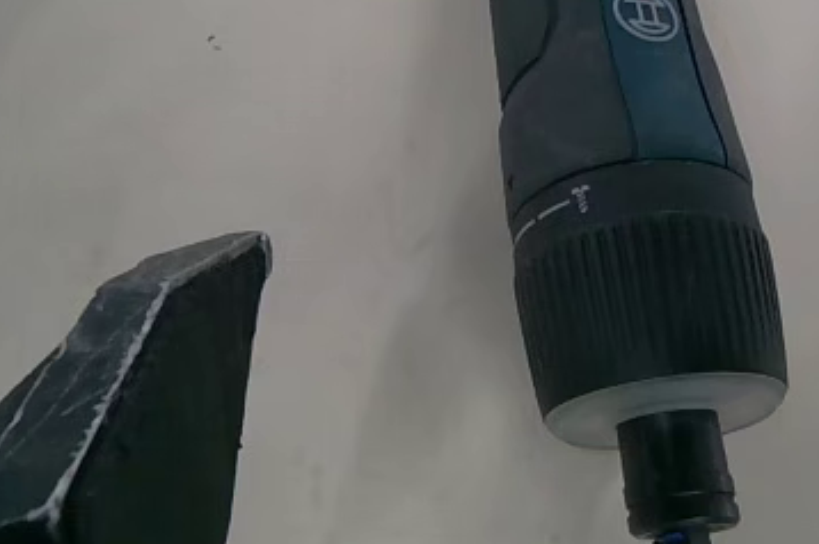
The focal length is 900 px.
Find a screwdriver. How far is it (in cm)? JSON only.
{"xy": [641, 259], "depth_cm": 11.5}
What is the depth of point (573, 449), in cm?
12.8
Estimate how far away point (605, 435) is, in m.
0.12
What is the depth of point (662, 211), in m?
0.12
